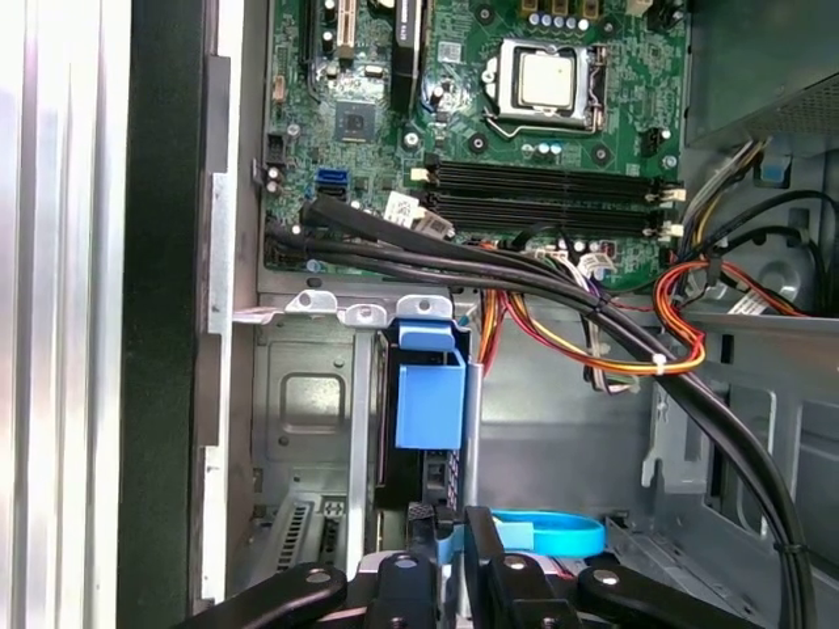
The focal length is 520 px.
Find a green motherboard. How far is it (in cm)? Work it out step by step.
Position in the image: (333, 118)
Edges: (268, 112), (682, 112)
Size in the image = 682 - 268 = 414 px
Actual size ≈ 24.7 cm
Distance = focal length * actual size / size in the image = 520 * 24.7 / 414 = 31.0 cm
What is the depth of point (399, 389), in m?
0.16
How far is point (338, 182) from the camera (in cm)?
28.8
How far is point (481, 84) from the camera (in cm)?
29.9
